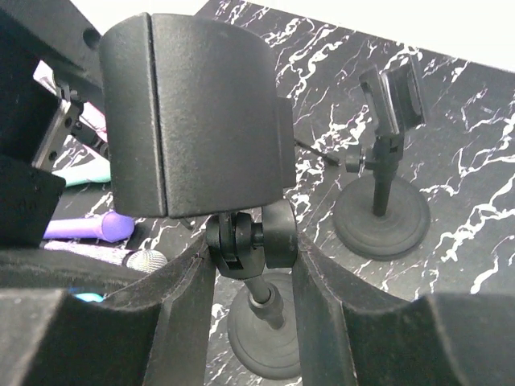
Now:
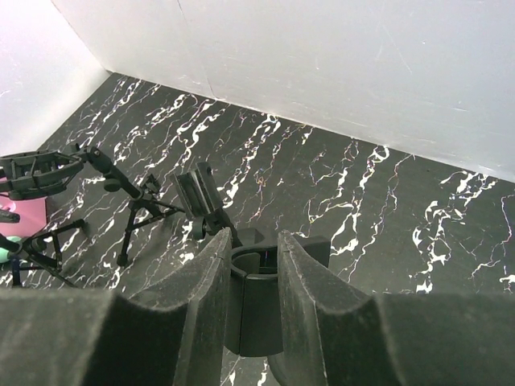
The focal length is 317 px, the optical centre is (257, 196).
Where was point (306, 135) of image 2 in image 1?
[457, 71]
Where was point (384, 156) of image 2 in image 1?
out of view
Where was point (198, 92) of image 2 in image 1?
[314, 16]
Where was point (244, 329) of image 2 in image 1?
moved
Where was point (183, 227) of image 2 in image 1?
[297, 166]
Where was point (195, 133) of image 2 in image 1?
[312, 62]
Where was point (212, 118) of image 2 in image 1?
[332, 46]
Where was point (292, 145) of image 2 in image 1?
[438, 81]
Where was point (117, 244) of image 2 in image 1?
hidden
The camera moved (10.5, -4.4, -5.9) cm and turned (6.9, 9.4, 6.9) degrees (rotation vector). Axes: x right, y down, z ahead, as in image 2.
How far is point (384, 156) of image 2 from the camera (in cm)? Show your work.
In image 1: out of view, so can't triangulate
Estimated depth ≈ 52.1 cm
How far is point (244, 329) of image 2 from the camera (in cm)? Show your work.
In image 1: it moved, so can't triangulate
Estimated depth ≈ 13.6 cm
